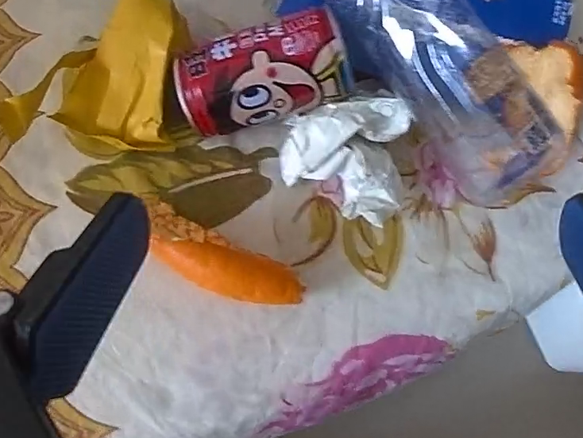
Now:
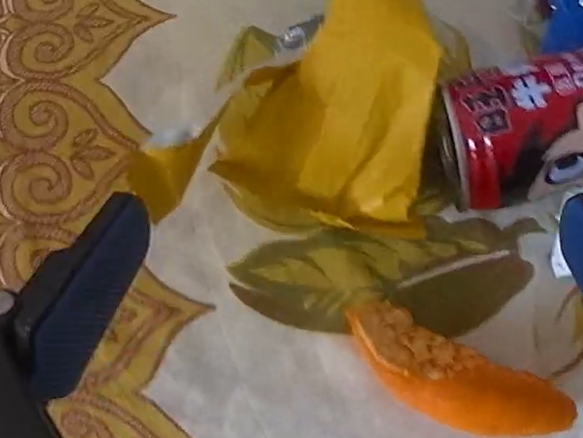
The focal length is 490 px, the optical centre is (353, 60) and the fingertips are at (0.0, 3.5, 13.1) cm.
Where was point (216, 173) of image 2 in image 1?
[57, 121]
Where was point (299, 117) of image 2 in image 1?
[96, 82]
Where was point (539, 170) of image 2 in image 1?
[232, 99]
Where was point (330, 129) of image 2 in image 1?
[113, 88]
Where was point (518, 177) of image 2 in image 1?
[219, 105]
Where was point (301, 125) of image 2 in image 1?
[98, 87]
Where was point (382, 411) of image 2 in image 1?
[158, 276]
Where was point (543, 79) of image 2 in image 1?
[234, 40]
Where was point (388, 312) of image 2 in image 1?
[157, 205]
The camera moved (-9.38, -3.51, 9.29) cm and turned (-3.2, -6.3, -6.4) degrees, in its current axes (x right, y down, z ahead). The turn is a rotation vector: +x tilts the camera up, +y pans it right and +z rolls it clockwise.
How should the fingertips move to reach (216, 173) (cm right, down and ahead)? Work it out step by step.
In image 1: (57, 121)
Lens distortion: noticeable, but triangulation still works here
With the camera's turn undone = (57, 121) rotated by (3.2, 6.3, 6.4) degrees = (124, 62)
Disparity in y = 62 - 173 = -111 px
Pixels from centre = 62 - 60 = 2 px
Depth = (focal length · move down - pixels from centre · move ahead) / disparity = (490 · (-3.51) - 2 · 9.29) / (-111) = (-1719.9 - 18.58) / (-111) = -1738.48 / (-111) = 15.7 cm
Right of the camera ≈ -4.6 cm
Down from the camera ≈ 3.8 cm
From the fingertips = (right, down, depth) - fingertips = (-4.6, 3.8, 15.7) - (0.0, 3.5, 13.1) = (-4.6, 0.3, 2.6) cm
Would closing now pinch that exact spot? no
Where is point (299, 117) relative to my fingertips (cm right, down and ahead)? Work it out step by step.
In image 1: (96, 82)
Lens distortion: too large to triangulate
Depth by eye ≈ 16.1 cm
Right of the camera = (x - centre x) · depth / focal length = (299 - 353) · 16.1 / 490 = -1.8 cm
Down from the camera = (y - centre y) · depth / focal length = (117 - 60) · 16.1 / 490 = 1.9 cm
From the fingertips = (right, down, depth) - fingertips = (-1.8, 1.9, 16.1) - (0.0, 3.5, 13.1) = (-1.8, -1.6, 3.0) cm
Would closing now pinch that exact spot? no
